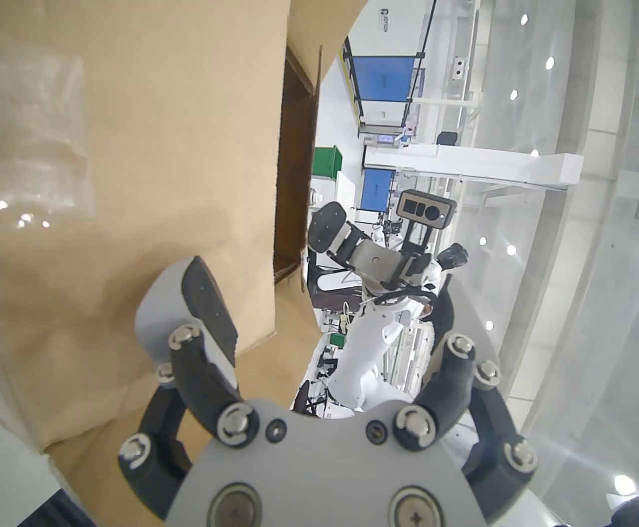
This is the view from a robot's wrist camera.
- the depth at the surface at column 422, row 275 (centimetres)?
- approximately 24 cm
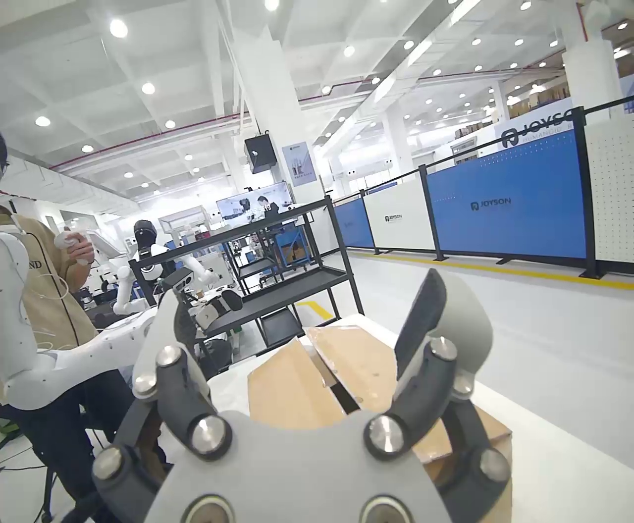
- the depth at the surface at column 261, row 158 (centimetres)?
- approximately 403 cm
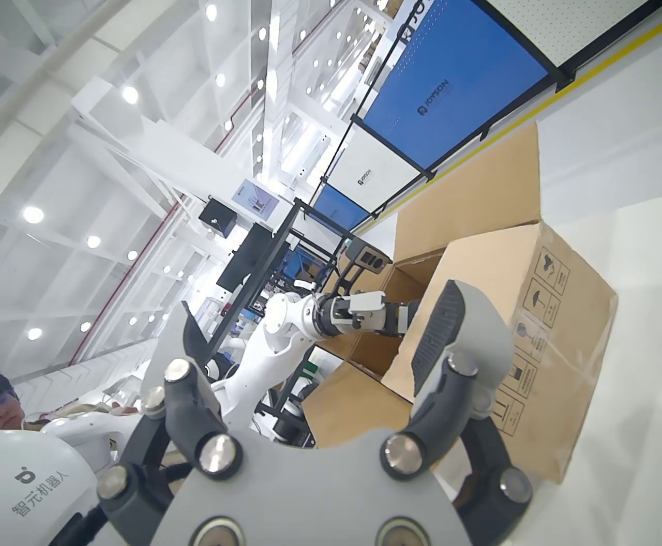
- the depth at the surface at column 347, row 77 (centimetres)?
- approximately 596 cm
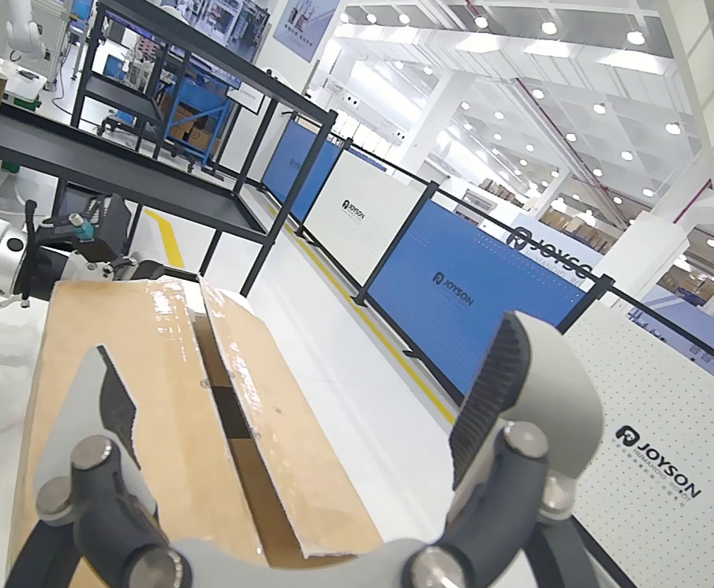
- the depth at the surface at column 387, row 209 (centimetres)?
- approximately 332 cm
